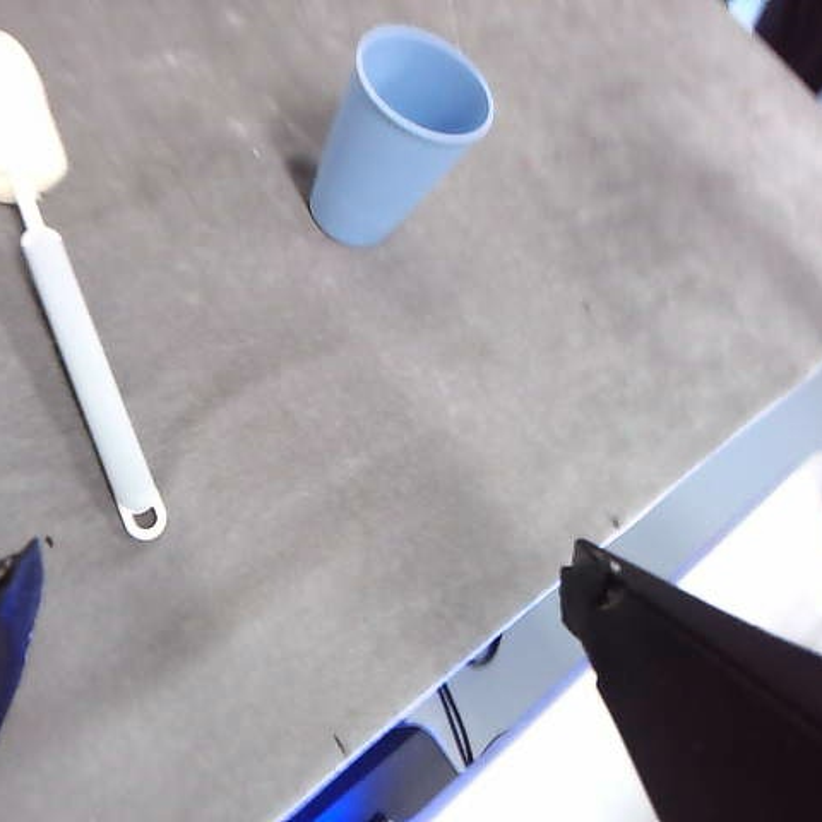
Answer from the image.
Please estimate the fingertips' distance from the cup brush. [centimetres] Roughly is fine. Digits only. 27
